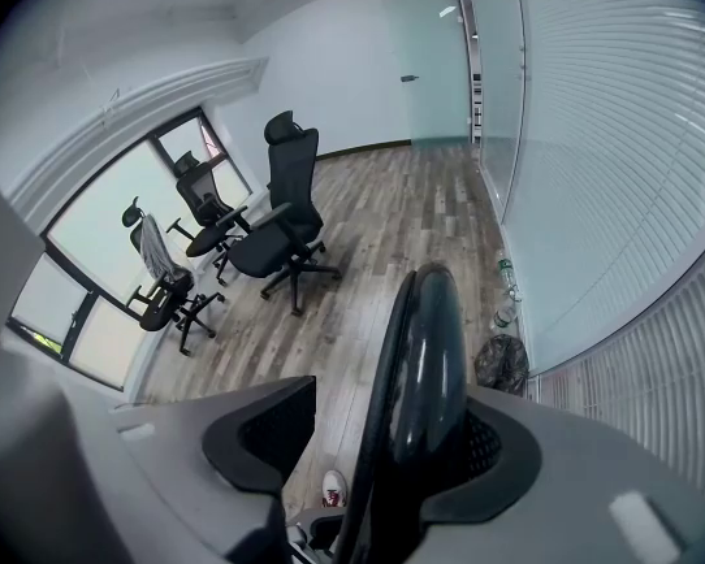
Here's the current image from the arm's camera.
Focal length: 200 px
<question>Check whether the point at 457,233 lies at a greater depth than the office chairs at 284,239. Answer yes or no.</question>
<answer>Yes</answer>
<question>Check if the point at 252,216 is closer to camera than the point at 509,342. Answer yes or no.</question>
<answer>No</answer>
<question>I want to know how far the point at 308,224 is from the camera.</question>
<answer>Maybe 1.16 metres.</answer>
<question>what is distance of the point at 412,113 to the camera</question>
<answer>That's 2.05 metres.</answer>
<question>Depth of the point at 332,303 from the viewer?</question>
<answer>About 1.29 metres.</answer>
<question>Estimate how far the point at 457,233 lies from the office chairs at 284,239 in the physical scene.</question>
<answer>Straight line: 1.20 metres.</answer>
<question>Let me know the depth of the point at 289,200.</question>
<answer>1.16 metres.</answer>
